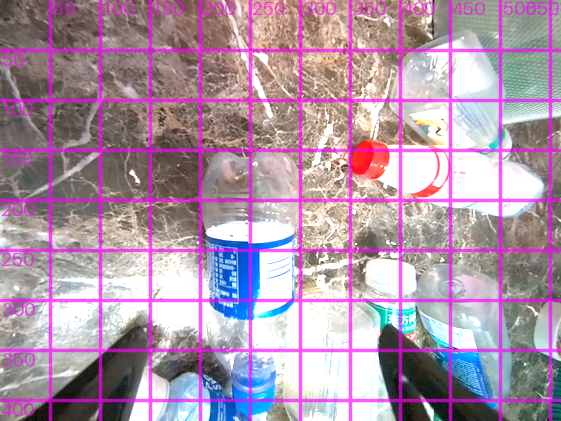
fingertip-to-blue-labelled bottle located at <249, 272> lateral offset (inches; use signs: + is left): +0.2
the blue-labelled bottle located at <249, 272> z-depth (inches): 5.1
